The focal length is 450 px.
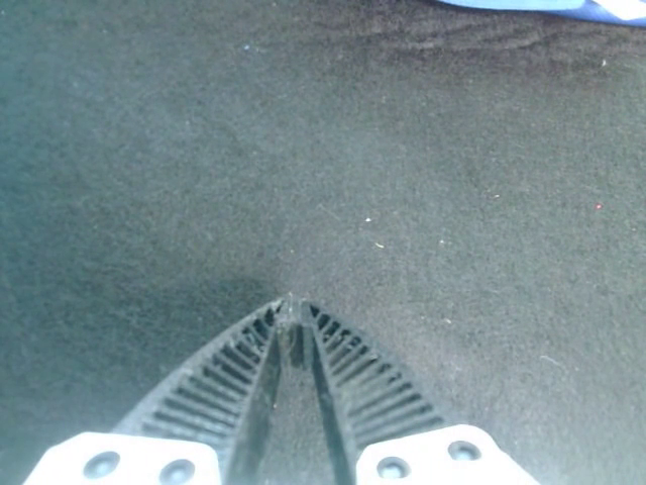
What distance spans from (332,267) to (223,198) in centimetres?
4.3

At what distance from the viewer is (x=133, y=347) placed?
0.452ft

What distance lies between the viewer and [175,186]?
15.0cm

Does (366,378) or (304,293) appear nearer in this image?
(366,378)

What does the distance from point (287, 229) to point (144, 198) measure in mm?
47

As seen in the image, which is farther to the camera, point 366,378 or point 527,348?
point 527,348

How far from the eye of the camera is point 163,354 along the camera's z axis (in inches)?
5.47

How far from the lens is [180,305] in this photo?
0.143 metres

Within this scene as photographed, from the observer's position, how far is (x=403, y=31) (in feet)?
0.578

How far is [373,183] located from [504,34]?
0.281 feet

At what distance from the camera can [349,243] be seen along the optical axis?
6.15 inches

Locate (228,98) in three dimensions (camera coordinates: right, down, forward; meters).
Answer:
(-0.036, -0.050, 0.159)

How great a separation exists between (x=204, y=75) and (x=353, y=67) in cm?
5.4

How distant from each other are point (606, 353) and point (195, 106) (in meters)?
0.170

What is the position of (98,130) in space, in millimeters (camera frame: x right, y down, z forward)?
(-76, -36, 149)

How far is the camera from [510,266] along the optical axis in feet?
0.541

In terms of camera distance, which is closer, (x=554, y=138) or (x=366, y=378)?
(x=366, y=378)

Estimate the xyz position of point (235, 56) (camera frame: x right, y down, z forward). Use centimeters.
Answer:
(-3.4, -6.6, 16.2)

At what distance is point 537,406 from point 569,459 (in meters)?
0.020

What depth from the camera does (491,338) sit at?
0.520 ft

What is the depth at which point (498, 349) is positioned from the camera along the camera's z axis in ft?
0.519
